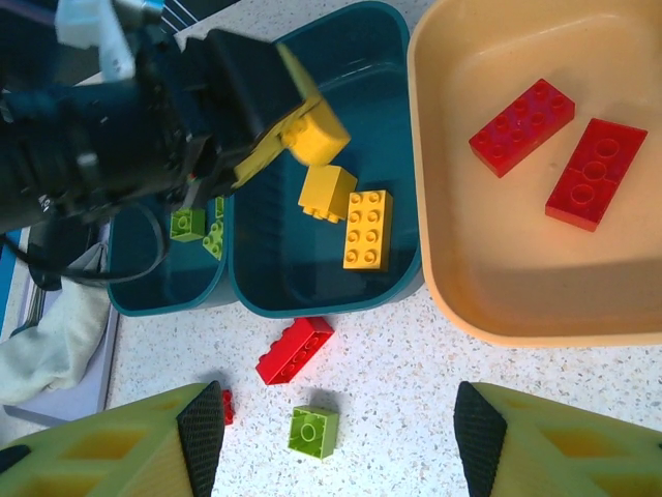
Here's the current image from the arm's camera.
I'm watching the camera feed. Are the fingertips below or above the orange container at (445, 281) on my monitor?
The fingertips appear below the orange container at (445, 281) in the frame.
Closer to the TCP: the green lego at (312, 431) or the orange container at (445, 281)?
Should be the orange container.
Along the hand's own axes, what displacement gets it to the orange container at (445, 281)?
Go 7.0 cm right, 5.9 cm down and 15.8 cm forward.
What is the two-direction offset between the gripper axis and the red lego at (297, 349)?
To center the red lego at (297, 349) on the tool axis, the gripper moves 3.0 cm left and 13.9 cm down.
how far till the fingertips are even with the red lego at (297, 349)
Roughly 18.6 cm ahead of the tips.
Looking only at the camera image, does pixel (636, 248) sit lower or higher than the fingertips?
In the camera image, pixel (636, 248) appears higher than the fingertips.
